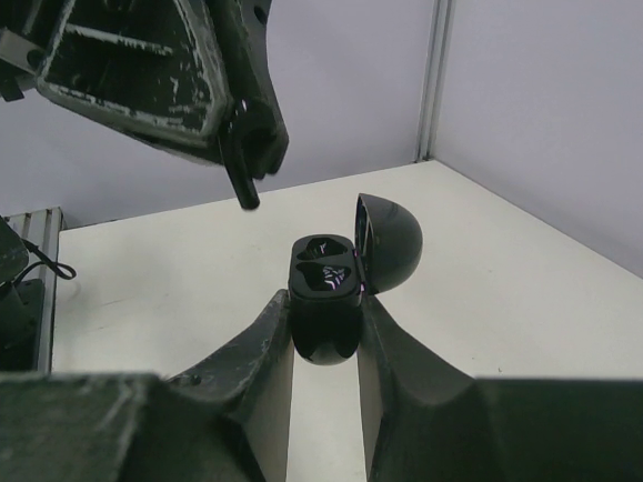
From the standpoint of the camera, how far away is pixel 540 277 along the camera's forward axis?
1.848 feet

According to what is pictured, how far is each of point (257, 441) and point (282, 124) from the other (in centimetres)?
9.0

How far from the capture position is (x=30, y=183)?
687 mm

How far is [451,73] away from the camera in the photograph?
0.844m

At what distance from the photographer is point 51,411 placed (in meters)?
0.033

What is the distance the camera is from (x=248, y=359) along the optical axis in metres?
0.088

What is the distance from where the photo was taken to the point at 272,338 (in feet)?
0.330

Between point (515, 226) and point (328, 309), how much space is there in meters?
0.633

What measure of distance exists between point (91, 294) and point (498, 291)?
505 millimetres

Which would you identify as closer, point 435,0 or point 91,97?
point 91,97

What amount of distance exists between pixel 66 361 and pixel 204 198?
434 millimetres

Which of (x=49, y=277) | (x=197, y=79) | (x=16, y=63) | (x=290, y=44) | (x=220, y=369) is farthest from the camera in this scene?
(x=290, y=44)

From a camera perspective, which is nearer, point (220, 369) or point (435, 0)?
point (220, 369)

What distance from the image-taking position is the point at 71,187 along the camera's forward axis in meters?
0.715

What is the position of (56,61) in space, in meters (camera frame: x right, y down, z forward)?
(-0.088, -0.060, 0.146)

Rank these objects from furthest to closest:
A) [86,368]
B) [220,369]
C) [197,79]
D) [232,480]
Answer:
1. [86,368]
2. [197,79]
3. [220,369]
4. [232,480]

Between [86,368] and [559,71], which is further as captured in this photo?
[559,71]

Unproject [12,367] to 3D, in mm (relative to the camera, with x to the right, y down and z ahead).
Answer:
(-305, 125, 428)

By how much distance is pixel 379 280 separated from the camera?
0.131 m

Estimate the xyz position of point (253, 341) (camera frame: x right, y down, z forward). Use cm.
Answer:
(-1.5, 2.3, 9.8)

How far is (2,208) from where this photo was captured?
68.7 centimetres

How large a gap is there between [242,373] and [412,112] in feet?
3.017

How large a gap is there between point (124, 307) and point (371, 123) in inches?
23.61
